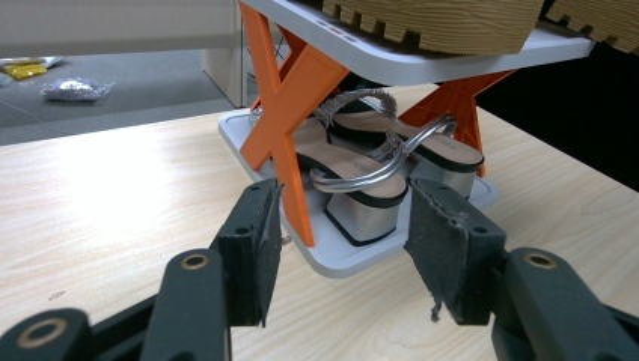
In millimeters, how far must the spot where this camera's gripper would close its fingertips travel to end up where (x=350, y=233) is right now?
167

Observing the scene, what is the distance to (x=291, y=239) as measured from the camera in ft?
0.920

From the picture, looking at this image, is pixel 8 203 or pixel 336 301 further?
pixel 8 203

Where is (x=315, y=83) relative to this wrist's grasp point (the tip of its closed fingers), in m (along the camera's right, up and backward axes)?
(-0.012, 0.067, -0.088)

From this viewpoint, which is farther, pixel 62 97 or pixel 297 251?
pixel 62 97

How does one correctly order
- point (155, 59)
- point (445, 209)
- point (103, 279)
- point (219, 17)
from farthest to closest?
point (155, 59) > point (219, 17) > point (103, 279) > point (445, 209)

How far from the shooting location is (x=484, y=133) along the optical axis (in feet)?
1.619

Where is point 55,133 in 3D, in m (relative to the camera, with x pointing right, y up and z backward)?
(-1.109, 0.200, -1.360)

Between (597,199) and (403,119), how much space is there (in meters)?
0.257

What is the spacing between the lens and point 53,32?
1146 mm

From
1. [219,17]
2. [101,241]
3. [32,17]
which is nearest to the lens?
[101,241]

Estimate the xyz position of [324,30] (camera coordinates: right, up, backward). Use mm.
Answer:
(3, 82, -178)

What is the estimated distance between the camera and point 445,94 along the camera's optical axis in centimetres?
39.1

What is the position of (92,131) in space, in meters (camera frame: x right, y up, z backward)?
(-0.984, 0.213, -1.408)

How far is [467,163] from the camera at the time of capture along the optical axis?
0.297 meters

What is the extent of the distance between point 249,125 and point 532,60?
0.289 m

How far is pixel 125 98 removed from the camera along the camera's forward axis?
5.442 ft

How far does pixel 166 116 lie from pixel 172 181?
1434mm

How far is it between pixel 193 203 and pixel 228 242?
0.242 metres

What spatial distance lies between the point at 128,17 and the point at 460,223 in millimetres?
1513

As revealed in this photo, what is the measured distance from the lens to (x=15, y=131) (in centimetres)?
133.6

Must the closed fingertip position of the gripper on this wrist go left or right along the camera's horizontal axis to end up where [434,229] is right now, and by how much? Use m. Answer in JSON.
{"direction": "right", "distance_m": 0.021}

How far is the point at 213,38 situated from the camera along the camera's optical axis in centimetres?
143.8

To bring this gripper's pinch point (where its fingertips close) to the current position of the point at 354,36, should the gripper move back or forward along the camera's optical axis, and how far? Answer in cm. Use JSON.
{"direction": "forward", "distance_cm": 6.4}

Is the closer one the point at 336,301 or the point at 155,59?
the point at 336,301

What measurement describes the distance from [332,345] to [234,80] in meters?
1.647

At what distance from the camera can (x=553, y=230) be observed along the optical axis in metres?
0.341
